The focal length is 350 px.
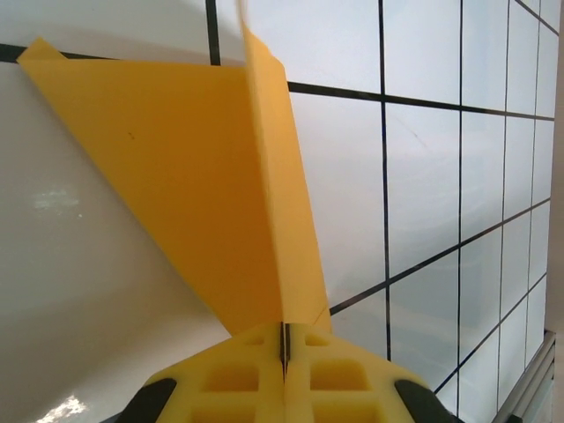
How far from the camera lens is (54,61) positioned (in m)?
0.085

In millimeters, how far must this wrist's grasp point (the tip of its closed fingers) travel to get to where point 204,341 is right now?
39

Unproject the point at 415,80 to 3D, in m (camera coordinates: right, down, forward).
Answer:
(0.079, -0.077, 0.201)

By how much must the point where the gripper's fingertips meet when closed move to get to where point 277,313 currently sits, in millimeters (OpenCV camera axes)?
(-3, 5, 42)

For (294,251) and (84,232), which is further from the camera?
(294,251)

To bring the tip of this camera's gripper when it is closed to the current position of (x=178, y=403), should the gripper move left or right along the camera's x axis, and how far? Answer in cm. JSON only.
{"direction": "left", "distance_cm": 1.8}

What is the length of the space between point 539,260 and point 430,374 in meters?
0.300

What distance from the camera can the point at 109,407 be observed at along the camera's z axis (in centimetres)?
10.0

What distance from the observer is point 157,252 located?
10.6 centimetres

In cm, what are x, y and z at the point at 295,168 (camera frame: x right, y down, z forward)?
(0.6, -1.8, 13.9)

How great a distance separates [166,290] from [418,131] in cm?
17.0

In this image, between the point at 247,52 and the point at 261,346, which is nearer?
the point at 261,346

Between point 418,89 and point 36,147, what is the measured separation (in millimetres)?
193

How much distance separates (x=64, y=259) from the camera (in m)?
0.090

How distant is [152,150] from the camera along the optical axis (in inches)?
3.99

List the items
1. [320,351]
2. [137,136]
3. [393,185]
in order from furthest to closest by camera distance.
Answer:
[393,185], [137,136], [320,351]

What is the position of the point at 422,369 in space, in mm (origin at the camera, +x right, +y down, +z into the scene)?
(96, 105, 233)

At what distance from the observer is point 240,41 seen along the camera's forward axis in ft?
0.395

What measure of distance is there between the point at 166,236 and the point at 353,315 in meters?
0.109

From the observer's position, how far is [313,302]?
0.153 metres

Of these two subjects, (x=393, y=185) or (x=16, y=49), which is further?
(x=393, y=185)

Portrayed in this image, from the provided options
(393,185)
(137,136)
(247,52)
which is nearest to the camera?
(137,136)

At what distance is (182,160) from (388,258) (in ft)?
0.431

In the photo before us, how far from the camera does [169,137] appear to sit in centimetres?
10.4

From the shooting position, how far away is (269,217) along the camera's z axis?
13.1 cm

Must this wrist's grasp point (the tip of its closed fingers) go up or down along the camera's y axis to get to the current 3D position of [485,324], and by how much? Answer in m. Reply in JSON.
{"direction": "down", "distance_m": 0.066}

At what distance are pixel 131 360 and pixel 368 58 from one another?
162 mm
